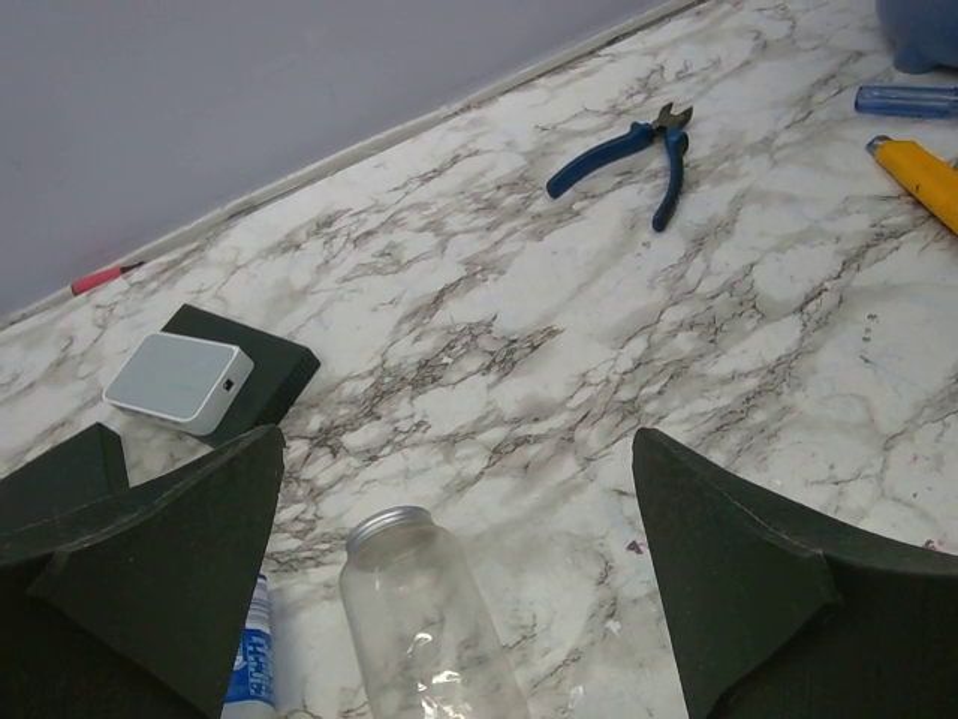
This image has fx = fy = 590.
1. How far does the blue label sit to either side of the jaws?
Left 4.7 in
2. Give me the range from the camera to the blue label.
Roughly 12.4 in
